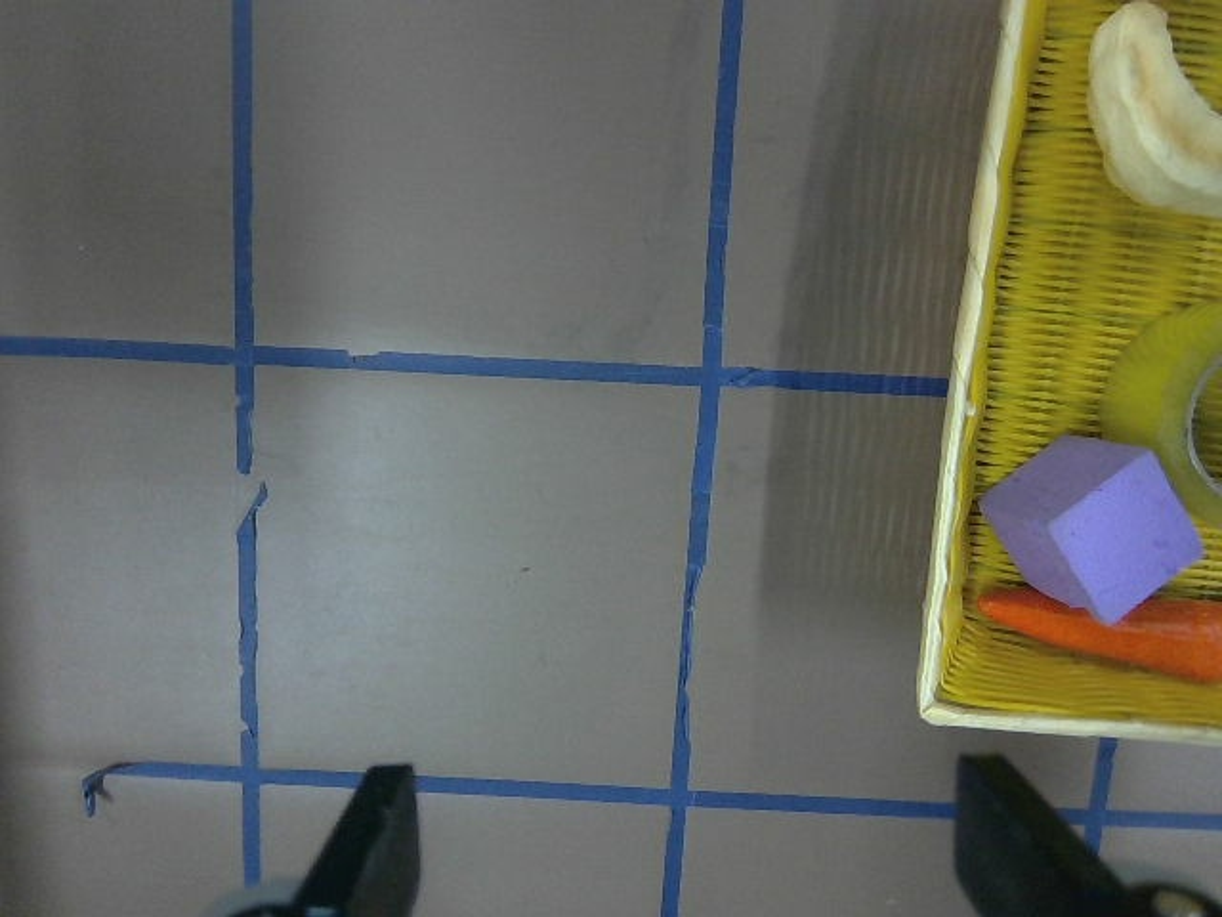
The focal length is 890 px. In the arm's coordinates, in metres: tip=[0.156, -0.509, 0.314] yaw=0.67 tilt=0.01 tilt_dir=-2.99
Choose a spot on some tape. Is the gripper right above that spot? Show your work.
Tape: at (1159, 373)
Going straight down, the gripper lands at: (645, 510)
Offset right in the picture ≈ 0.244 m
Offset up in the picture ≈ 0.067 m
Picture right, in the arm's axes = (cos(yaw), sin(yaw)) = (cos(0.67), sin(0.67)) = (0.784, 0.621)
Picture up, in the arm's axes = (-sin(yaw), cos(yaw)) = (-0.621, 0.784)
Move = offset right × picture right + offset up × picture up = 0.244 × (0.784, 0.621) + 0.067 × (-0.621, 0.784) = (0.150, 0.204) m
New position = tip + move = (0.156, -0.509) + (0.150, 0.204) = (0.306, -0.305) m
Length of the move = √(0.150² + 0.204²) = 0.253 m
Lined up (within 0.02 m)? 0.253 ≥ 0.02, so no
